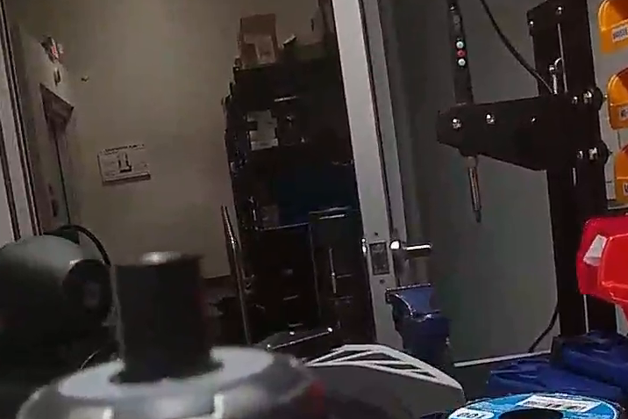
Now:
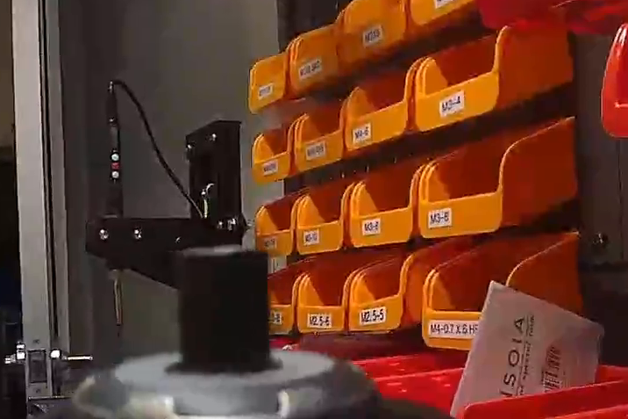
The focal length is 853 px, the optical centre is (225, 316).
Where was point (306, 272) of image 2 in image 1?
out of view
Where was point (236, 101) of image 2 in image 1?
out of view
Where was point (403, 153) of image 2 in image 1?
out of view
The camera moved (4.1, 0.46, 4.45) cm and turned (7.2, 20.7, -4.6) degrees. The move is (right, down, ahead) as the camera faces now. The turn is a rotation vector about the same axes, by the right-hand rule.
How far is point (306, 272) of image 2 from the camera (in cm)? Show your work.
Same point in image 1: out of view, so can't triangulate
Depth ≈ 80.6 cm
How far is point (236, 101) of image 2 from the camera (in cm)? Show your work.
Same point in image 1: out of view, so can't triangulate
Depth ≈ 136.5 cm
